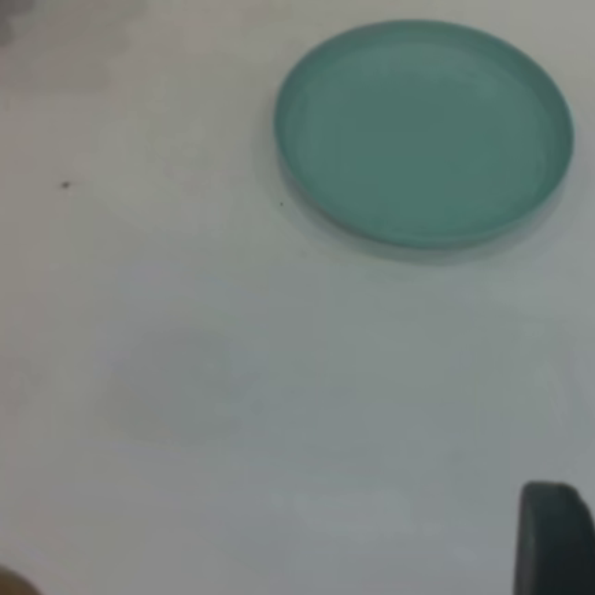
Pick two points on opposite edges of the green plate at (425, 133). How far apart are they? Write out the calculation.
Actual span ≈ 20.5 cm
Opposite edges: (276, 134), (572, 134)
Apparent span = 572 − 276 = 296 px
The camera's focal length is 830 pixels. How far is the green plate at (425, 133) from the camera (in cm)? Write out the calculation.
Depth = focal length × actual span / apparent span = 830 × 20.5 / 296 = 57.5 cm
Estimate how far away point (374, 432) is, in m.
0.479
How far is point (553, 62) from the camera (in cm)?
64.3
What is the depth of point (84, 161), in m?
0.581
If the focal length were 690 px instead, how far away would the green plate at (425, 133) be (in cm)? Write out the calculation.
Depth = focal length × actual span / apparent span = 690 × 20.5 / 296 = 47.8 cm
